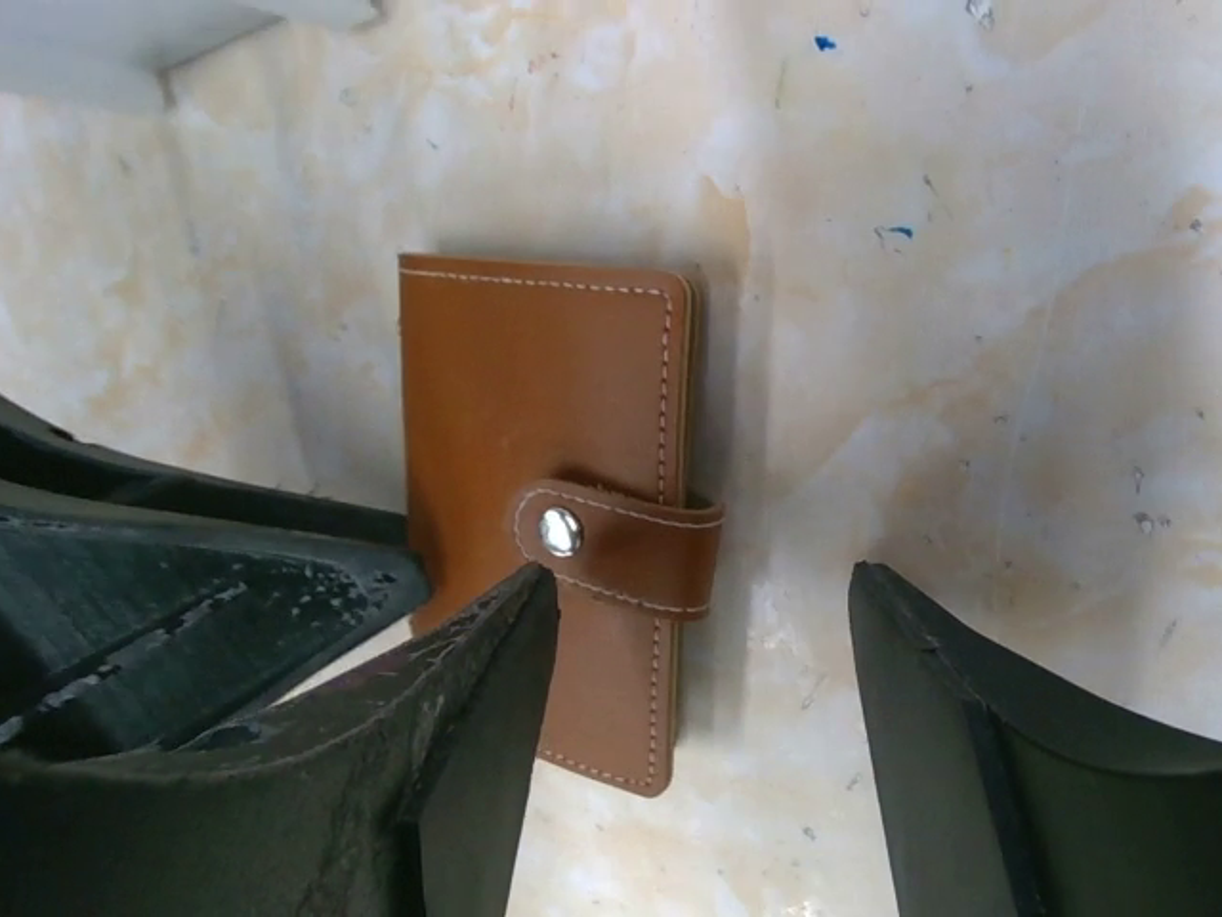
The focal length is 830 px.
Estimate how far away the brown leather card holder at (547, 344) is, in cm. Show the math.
True span ≈ 10.3 cm
Edges: (556, 265), (571, 769)
Span in pixels = √((571 - 556)² + (769 - 265)²) = 504 px
Depth = focal length · true span / span in pixels = 830 · 10.3 / 504 = 17.0 cm
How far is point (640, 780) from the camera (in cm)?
16.7
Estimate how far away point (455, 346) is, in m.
0.17
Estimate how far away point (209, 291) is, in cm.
23.7
